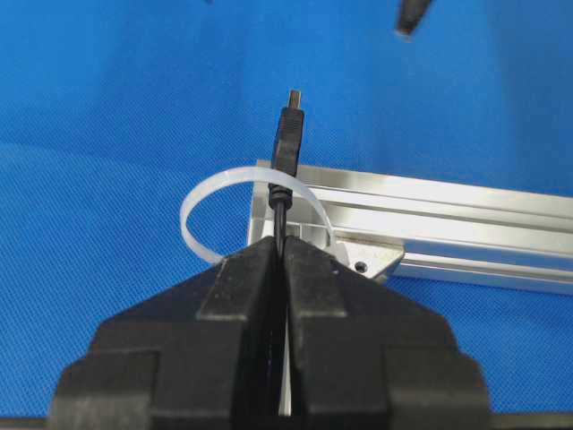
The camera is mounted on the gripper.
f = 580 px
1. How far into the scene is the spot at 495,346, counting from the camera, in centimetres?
~22.5 cm
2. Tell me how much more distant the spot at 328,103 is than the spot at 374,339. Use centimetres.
~20.7 cm
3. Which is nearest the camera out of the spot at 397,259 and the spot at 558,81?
the spot at 397,259
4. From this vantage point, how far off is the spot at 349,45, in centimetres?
~32.2 cm
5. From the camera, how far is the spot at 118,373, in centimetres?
~7.9 cm
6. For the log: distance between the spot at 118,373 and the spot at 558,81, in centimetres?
~31.8 cm
